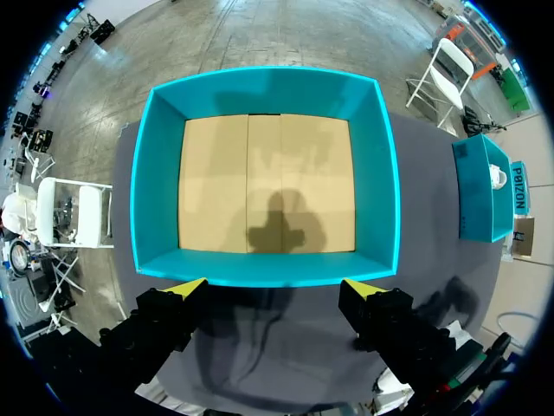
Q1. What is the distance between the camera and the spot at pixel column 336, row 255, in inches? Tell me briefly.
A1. It's 12.3 in away.

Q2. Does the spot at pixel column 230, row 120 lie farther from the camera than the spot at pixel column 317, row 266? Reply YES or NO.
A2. YES

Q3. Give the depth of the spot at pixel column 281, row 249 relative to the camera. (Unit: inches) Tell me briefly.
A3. I'd say 13.3 in.

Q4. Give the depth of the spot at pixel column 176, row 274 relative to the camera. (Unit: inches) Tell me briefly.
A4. Its depth is about 8.0 in.

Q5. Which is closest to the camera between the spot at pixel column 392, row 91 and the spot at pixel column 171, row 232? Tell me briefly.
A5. The closer one is the spot at pixel column 171, row 232.

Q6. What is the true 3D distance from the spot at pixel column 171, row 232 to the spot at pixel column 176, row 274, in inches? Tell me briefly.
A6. Best guess: 5.4 in.

